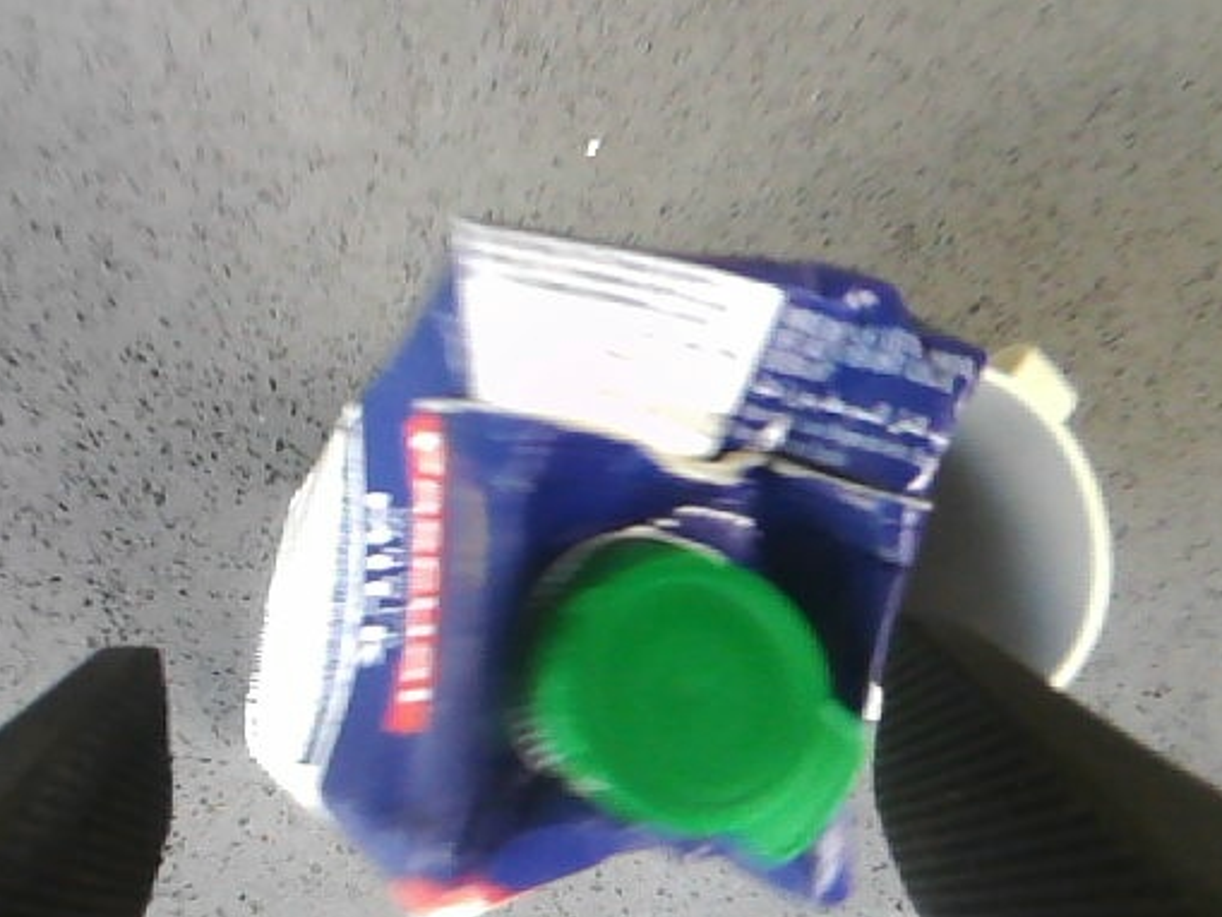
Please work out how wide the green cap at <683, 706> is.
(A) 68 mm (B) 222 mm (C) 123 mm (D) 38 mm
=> (D) 38 mm
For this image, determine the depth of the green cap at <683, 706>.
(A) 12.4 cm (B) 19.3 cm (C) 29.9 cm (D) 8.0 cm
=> (A) 12.4 cm
